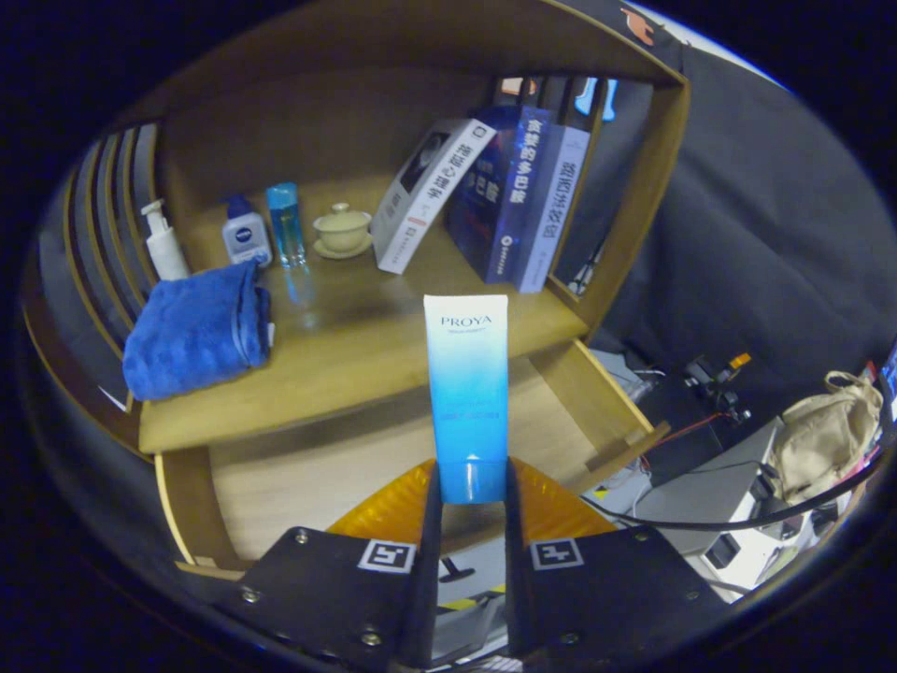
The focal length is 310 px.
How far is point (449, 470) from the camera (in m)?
0.130
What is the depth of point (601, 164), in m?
0.607
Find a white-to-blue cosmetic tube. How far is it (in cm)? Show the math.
Location: (467, 393)
Opposite edges: (432, 399), (508, 398)
Apparent size = sqrt((508 - 432)^2 + (399 - 398)^2) = 76 px
Physical size: about 3.5 cm
Depth = focal length * physical size / apparent size = 310 * 3.5 / 76 = 14.3 cm
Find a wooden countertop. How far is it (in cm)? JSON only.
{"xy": [357, 355], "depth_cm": 27.4}
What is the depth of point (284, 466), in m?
0.272
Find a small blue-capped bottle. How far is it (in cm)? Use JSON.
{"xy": [247, 235], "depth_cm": 29.4}
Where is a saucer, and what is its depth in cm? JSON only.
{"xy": [356, 251], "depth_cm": 38.4}
